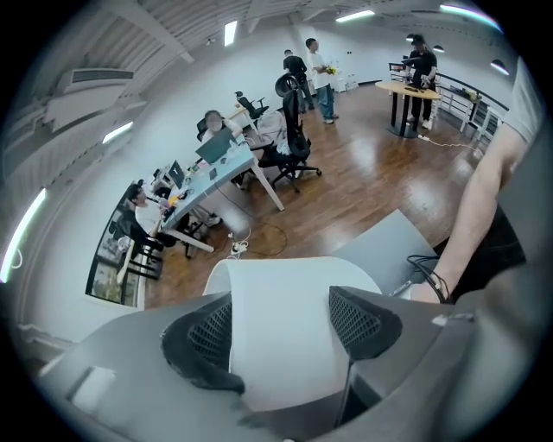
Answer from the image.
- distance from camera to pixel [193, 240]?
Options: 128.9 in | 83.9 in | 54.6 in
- 54.6 in
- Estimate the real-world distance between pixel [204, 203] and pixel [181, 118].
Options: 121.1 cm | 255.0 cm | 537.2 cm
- 255.0 cm
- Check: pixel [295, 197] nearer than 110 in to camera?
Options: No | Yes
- Yes
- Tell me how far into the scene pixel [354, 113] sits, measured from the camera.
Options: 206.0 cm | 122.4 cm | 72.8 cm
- 206.0 cm
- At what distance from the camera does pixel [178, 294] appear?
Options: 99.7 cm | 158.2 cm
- 158.2 cm
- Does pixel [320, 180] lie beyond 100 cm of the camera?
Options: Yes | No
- Yes
